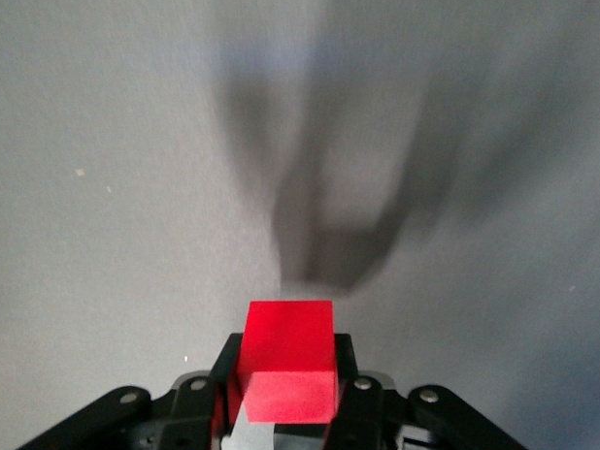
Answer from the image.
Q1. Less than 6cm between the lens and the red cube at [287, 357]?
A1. no

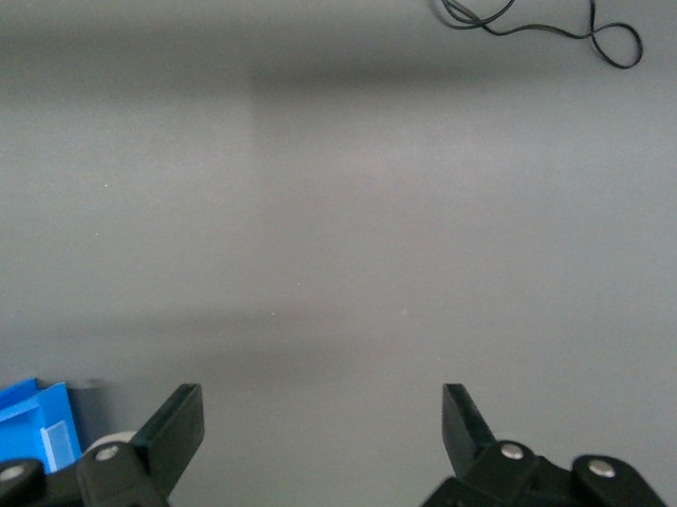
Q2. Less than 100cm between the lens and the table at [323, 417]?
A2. yes

